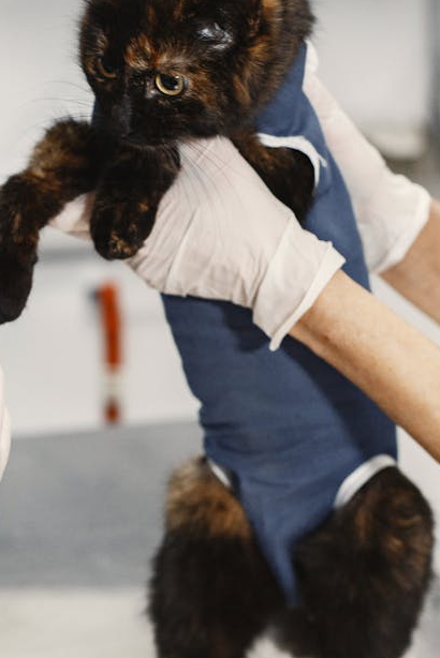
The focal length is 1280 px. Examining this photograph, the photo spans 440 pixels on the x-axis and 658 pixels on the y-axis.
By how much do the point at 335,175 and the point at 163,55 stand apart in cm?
17

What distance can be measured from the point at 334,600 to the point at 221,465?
0.15m

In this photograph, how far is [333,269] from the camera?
3.23 ft

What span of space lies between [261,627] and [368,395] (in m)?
0.21

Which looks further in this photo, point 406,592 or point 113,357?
point 113,357

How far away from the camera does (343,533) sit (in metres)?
1.03

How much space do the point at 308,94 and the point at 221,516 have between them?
0.39 metres

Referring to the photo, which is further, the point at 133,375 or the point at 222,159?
the point at 133,375

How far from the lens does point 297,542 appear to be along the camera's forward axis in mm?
1040

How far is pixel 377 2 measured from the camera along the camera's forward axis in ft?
11.1

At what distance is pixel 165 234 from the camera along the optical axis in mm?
1020

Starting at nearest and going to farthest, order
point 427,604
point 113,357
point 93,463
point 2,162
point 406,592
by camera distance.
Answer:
point 406,592 → point 427,604 → point 93,463 → point 113,357 → point 2,162

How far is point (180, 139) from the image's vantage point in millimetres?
1047

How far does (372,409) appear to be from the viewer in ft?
3.55

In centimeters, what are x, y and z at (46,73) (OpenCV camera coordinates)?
(-46, -67, 335)

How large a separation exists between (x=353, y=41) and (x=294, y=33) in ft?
7.77

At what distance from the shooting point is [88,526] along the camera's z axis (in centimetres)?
160

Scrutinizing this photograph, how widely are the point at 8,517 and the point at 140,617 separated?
13.9 inches

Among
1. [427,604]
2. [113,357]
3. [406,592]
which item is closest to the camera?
[406,592]

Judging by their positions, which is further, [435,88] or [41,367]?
[435,88]

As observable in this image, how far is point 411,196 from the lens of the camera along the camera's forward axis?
1238 mm

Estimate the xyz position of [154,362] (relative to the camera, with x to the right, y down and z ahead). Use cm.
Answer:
(-15, 8, 283)

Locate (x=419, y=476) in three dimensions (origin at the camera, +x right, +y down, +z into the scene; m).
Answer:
(0.22, 0.17, 1.45)
